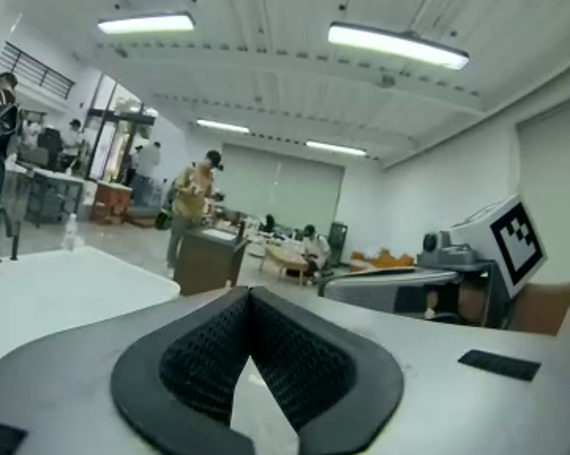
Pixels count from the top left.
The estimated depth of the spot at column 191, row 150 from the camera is 4.66 metres.
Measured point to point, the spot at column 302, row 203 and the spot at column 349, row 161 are 1.38 metres apart.
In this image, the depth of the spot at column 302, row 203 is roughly 5.14 metres.
